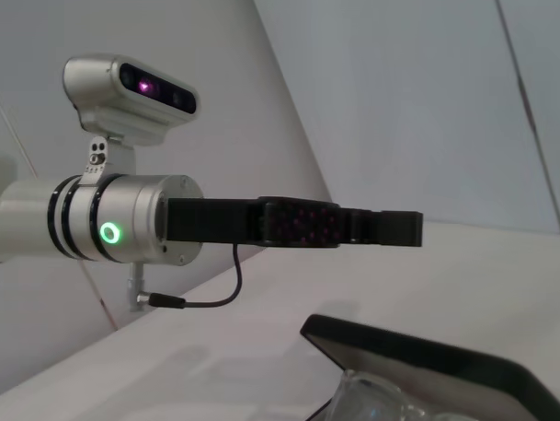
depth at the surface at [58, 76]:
72 cm
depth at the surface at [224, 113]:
84 cm
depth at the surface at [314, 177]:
92 cm
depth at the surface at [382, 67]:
67 cm
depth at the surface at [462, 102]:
59 cm
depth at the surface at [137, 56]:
77 cm
